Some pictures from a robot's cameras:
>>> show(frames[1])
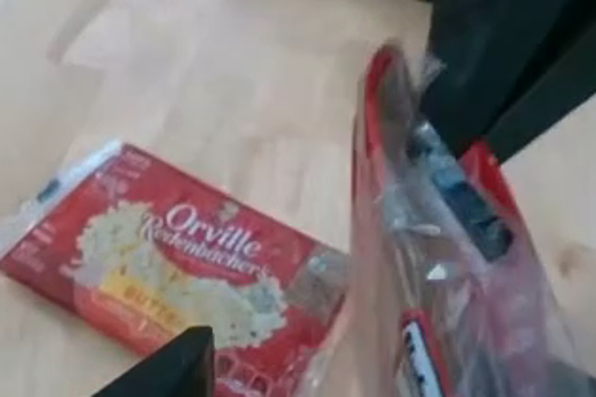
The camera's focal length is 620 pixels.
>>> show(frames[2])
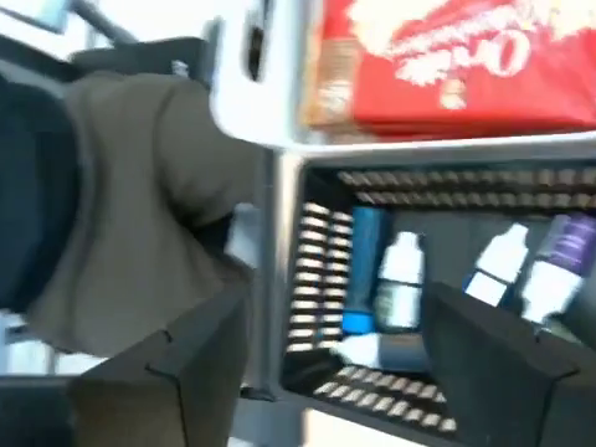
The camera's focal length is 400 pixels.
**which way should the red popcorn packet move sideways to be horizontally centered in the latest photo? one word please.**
left

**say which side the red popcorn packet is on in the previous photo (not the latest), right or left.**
left

